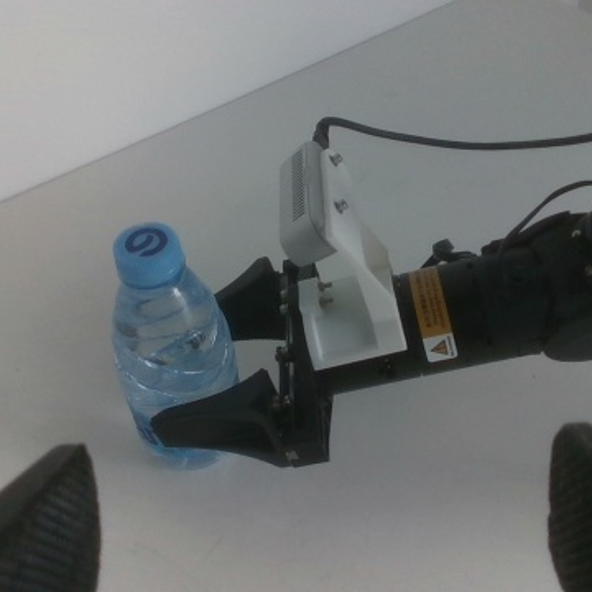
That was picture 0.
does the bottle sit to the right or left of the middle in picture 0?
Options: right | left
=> left
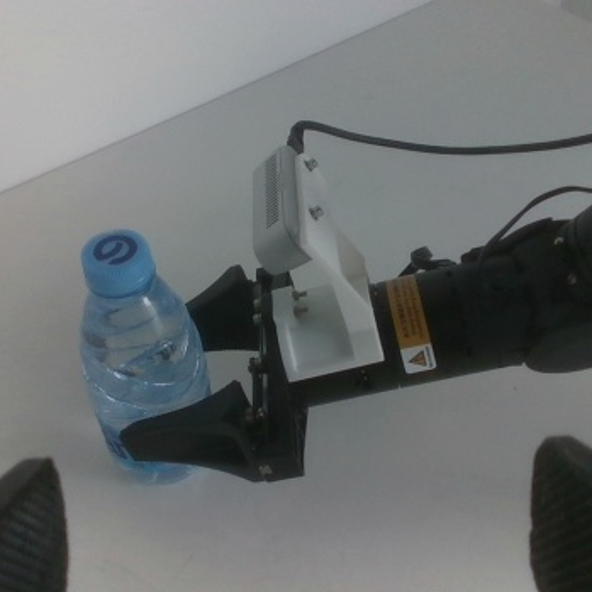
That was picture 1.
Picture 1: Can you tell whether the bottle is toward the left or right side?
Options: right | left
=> left
